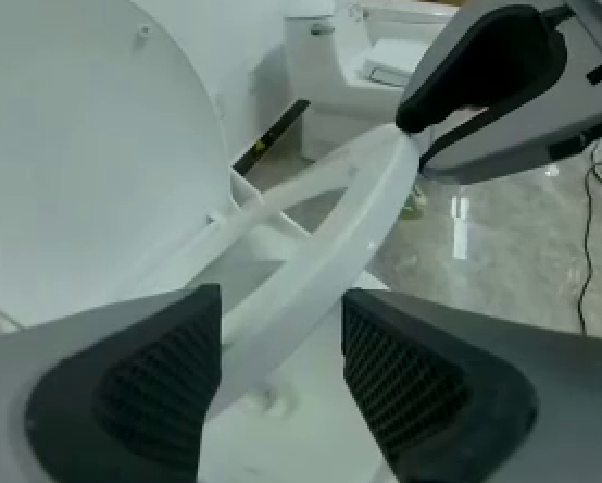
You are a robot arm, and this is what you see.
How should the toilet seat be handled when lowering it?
Hold it near its front edge and lower it slowly so it doesn't slam onto the bowl.
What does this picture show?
A wrist camera view of a toilet with its lid up and its white seat partly raised and touched by another gripper, with a second white toilet in the background on a shiny grey floor.
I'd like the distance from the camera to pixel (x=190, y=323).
About 8.3 cm.
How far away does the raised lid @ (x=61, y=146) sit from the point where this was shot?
About 29.6 cm.
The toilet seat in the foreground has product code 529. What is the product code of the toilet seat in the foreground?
Its product code is 529.
